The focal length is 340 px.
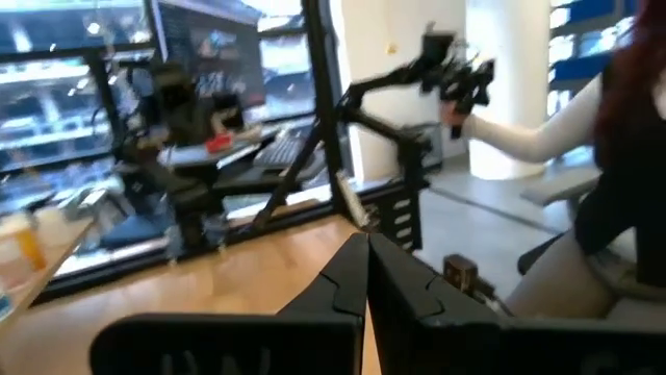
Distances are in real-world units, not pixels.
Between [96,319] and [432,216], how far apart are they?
103.38 inches

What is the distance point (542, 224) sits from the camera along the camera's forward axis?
2463 mm

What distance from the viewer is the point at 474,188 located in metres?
3.391

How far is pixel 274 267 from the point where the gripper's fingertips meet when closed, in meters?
0.589

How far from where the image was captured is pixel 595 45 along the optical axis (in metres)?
3.073

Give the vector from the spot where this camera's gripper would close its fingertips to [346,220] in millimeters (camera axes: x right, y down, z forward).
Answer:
(15, 55, 729)

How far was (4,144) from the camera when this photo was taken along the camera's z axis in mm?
2643

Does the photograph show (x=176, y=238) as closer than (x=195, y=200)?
No

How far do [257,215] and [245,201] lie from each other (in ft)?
1.288

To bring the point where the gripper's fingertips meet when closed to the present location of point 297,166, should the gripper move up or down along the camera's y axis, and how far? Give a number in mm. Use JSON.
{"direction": "up", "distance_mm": 78}

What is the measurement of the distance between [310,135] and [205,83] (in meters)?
0.468

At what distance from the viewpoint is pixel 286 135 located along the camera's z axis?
1.517 m

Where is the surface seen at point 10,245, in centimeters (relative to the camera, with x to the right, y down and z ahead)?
(-39.2, 6.6, 40.3)

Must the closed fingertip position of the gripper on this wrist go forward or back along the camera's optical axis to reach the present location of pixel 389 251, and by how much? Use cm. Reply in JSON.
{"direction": "back", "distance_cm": 2.3}

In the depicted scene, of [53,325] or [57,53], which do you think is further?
[57,53]

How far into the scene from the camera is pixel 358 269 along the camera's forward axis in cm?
7.7

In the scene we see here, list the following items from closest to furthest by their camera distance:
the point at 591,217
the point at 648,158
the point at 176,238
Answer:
the point at 648,158 < the point at 591,217 < the point at 176,238

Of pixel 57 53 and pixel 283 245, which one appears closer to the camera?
pixel 283 245

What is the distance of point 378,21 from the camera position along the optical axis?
114.34 inches

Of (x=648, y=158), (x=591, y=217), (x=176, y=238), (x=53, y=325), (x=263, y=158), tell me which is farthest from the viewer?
(x=263, y=158)

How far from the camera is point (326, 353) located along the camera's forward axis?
3.6 centimetres

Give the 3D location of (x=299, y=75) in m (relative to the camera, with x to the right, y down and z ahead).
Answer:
(-0.337, -1.050, 3.079)

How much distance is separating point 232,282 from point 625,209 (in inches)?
29.04

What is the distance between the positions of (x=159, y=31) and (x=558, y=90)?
3.810 meters

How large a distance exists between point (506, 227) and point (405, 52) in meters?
1.748

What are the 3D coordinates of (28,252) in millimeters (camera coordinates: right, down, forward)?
(-408, 82, 442)

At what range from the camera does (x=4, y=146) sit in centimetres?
264.4
